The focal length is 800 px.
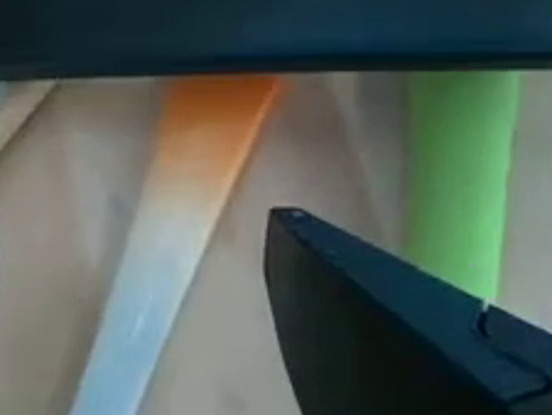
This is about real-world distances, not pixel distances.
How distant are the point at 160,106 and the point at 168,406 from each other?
48mm

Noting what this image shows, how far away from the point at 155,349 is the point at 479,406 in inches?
2.57

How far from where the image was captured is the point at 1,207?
0.430 feet

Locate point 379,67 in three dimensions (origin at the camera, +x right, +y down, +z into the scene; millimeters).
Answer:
(14, -20, 116)

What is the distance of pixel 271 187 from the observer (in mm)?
133

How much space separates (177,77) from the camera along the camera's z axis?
118 millimetres

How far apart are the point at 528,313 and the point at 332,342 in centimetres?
4.7

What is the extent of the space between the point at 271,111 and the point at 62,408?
2.29 inches

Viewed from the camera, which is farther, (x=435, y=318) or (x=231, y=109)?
(x=231, y=109)

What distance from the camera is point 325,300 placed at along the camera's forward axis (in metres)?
0.10

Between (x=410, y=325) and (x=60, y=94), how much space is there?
0.08 m

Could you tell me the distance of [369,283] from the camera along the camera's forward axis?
0.09 m

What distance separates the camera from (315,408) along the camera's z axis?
0.10 metres

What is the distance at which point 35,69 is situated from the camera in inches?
4.62

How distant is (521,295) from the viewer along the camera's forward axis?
13.1 cm

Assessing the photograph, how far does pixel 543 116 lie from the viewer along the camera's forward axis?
0.14 m

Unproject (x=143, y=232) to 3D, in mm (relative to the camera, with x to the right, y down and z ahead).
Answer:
(-21, 4, 129)

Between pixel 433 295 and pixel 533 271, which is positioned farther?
pixel 533 271

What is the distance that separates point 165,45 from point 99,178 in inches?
1.14

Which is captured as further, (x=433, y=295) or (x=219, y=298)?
(x=219, y=298)

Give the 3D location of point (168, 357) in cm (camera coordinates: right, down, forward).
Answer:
(-1.7, 2.3, 12.8)
